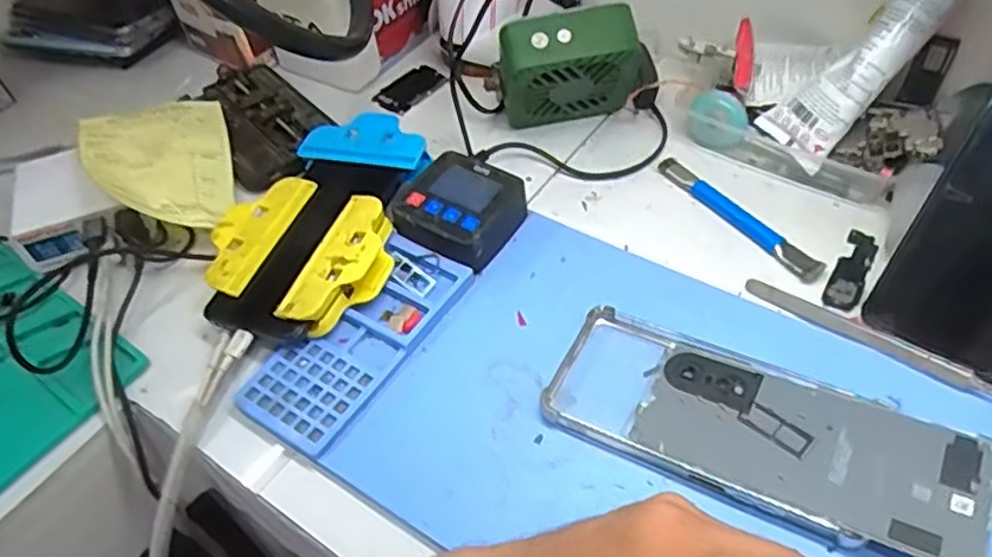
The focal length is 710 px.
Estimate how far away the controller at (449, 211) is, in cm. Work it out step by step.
Edges: (405, 184), (512, 237)
Actual size parallel to the image plane ≈ 8.1 cm
Size in pixels = sqrt((512 - 405)^2 + (237 - 184)^2) = 119 px
Depth = focal length * actual size / size in pixels = 710 * 8.1 / 119 = 48.3 cm
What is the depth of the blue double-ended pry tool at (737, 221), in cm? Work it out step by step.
Edges: (658, 164), (820, 276)
Actual size parallel to the image plane ≈ 13.5 cm
Size in pixels = sqrt((820 - 658)^2 + (276 - 164)^2) = 197 px
Depth = focal length * actual size / size in pixels = 710 * 13.5 / 197 = 48.7 cm
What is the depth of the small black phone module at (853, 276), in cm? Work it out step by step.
Edges: (868, 234), (836, 309)
Actual size parallel to the image plane ≈ 5.1 cm
Size in pixels = sqrt((868 - 836)^2 + (309 - 234)^2) = 82 px
Depth = focal length * actual size / size in pixels = 710 * 5.1 / 82 = 44.2 cm
